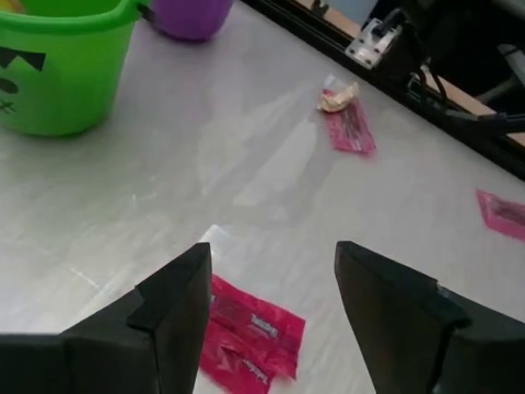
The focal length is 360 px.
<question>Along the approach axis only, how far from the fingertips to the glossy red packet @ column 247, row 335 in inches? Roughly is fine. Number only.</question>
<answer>5</answer>
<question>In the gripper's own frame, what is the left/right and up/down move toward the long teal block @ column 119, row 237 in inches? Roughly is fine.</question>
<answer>can't see any long teal block</answer>
